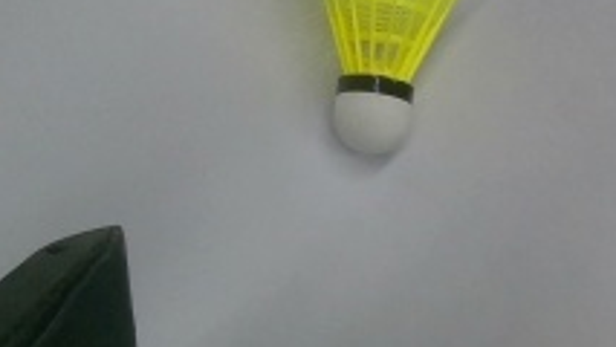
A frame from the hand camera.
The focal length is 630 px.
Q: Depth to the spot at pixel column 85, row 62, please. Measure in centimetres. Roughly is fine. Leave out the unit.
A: 21
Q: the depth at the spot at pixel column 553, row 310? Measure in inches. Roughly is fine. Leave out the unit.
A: 9
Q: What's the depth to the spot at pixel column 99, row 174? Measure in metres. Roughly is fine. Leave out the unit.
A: 0.20
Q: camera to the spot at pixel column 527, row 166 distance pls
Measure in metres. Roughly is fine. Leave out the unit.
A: 0.24
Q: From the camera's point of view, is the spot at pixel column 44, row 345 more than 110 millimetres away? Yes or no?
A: No
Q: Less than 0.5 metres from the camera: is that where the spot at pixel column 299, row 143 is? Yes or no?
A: Yes
